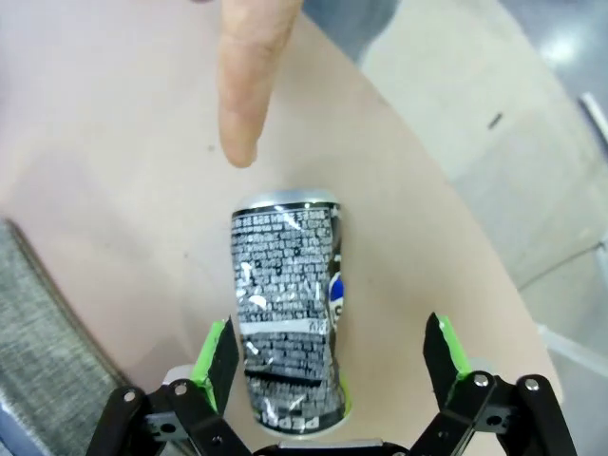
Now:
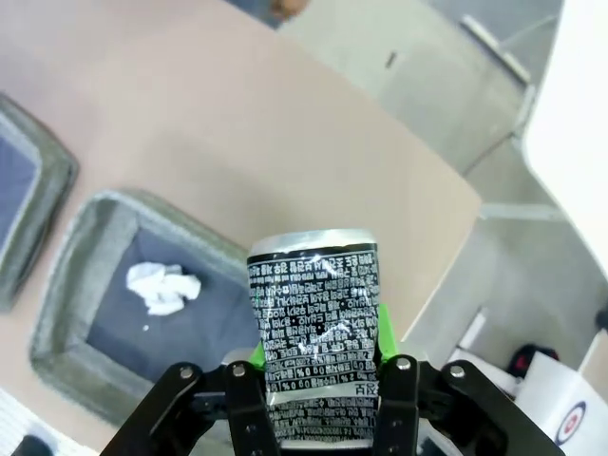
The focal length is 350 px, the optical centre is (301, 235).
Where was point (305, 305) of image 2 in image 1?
moved
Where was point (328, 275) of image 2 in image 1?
moved
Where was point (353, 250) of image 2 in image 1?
moved
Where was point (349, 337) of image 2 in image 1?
moved
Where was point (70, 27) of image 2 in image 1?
out of view
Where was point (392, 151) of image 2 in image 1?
[453, 295]
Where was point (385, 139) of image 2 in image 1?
[447, 267]
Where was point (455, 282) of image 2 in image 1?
hidden
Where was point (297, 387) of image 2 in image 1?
moved
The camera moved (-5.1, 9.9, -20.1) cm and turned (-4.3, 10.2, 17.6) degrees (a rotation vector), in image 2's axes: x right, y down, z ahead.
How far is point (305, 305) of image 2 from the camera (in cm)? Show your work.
Match in image 1: it moved, so can't triangulate
Depth by eye: about 10.5 cm
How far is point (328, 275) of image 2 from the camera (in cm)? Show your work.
Match in image 1: it moved, so can't triangulate
Depth by eye: about 10.6 cm
